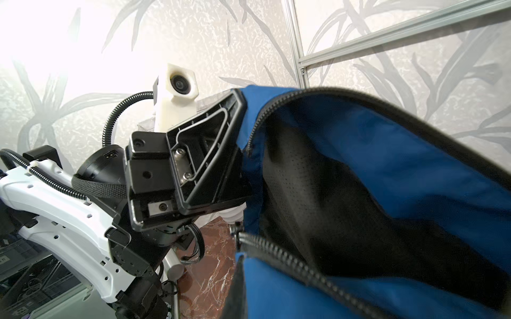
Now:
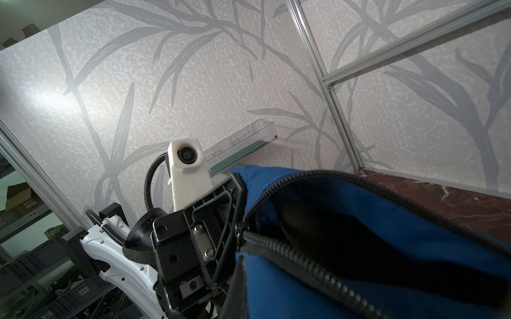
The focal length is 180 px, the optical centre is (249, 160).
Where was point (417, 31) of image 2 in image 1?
[388, 28]
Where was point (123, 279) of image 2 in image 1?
[56, 237]
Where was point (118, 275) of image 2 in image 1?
[49, 232]
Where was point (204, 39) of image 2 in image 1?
out of view
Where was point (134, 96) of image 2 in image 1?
[79, 27]
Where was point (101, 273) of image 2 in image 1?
[24, 229]
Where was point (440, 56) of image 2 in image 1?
[400, 58]
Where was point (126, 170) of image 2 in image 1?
[65, 118]
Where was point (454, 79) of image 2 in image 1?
[406, 81]
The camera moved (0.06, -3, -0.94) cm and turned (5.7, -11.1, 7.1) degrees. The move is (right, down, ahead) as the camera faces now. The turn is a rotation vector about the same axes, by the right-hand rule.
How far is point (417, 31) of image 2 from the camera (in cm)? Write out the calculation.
In image 1: (388, 28)
Lens distortion: small, but non-square pixels can throw off triangulation
Estimated depth ~ 39.2 cm
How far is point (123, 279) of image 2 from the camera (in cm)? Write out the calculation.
In image 1: (56, 237)
Lens distortion: small, but non-square pixels can throw off triangulation
Estimated depth ~ 34.5 cm
